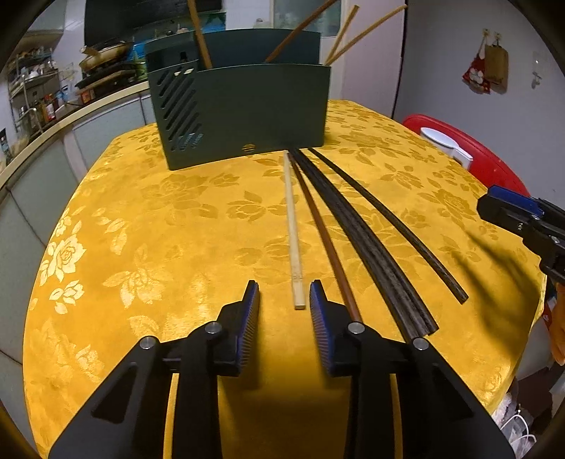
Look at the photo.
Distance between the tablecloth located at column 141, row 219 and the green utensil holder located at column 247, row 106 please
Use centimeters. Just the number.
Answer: 16.3
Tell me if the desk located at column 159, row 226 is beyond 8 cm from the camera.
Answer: Yes.
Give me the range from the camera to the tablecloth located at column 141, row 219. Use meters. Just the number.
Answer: 0.176
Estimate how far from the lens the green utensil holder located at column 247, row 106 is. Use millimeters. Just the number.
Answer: 210
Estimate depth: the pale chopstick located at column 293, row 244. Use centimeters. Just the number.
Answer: 15.7
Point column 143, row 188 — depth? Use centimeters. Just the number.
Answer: 21.2
